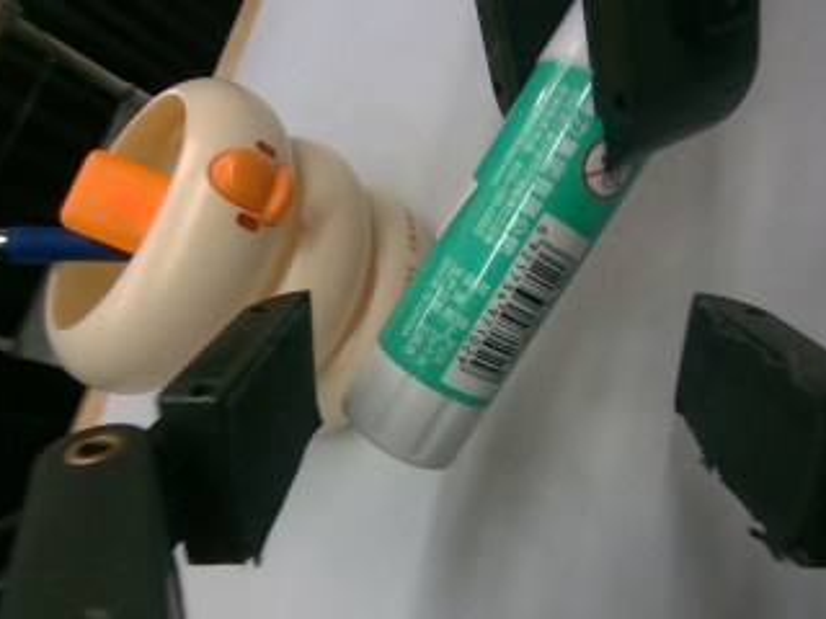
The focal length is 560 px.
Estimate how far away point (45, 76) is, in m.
1.599
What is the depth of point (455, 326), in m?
0.095
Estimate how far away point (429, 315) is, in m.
0.096
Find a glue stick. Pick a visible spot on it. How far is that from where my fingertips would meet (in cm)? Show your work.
Where the fingertips would meet: at (494, 347), depth ≈ 11.4 cm
Glue stick: at (504, 256), depth ≈ 9.2 cm
Ahead = object depth - fingertip depth = 9.2 - 11.4 = -2.2 cm
Right of the fingertips ≈ 0.0 cm
Down from the fingertips ≈ -1.6 cm
Straight-line distance = sqrt(ahead^2 + right^2 + down^2) = sqrt((-2.2)^2 + 0.0^2 + (-1.6)^2) = 2.7 cm
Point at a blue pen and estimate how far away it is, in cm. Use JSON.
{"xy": [27, 243], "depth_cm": 17.6}
